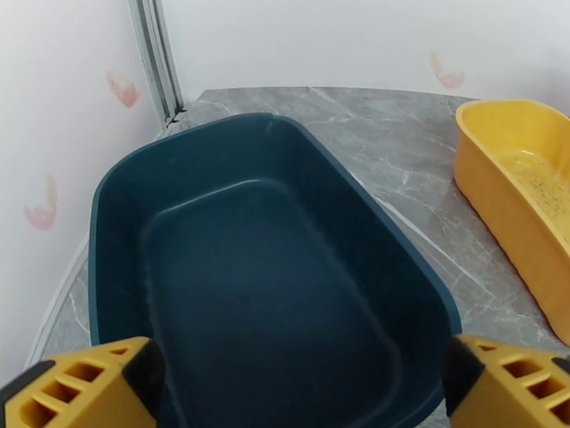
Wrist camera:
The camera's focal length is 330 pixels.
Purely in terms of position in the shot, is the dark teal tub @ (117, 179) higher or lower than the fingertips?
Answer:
Higher.
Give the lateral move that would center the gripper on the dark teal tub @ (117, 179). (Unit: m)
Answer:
Left 0.146m.
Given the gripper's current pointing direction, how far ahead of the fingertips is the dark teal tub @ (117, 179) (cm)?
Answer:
14.7cm.
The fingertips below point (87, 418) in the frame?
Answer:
No.
